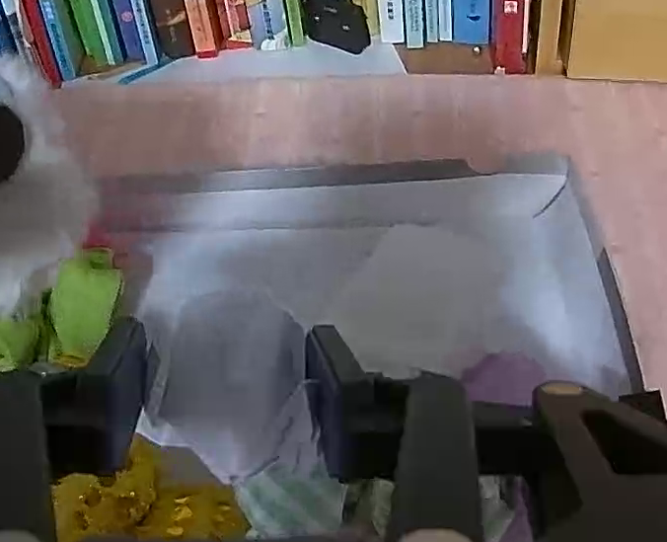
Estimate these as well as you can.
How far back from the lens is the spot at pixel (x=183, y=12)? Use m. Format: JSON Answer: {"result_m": 0.416}
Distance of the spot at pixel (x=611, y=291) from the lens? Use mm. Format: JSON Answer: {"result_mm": 255}
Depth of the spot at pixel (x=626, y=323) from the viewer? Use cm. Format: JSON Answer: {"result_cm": 24.3}
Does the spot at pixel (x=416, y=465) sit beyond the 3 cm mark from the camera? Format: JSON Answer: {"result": true}
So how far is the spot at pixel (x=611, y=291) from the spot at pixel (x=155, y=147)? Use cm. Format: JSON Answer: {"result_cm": 24.2}
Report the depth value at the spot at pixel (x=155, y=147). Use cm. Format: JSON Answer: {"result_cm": 37.6}
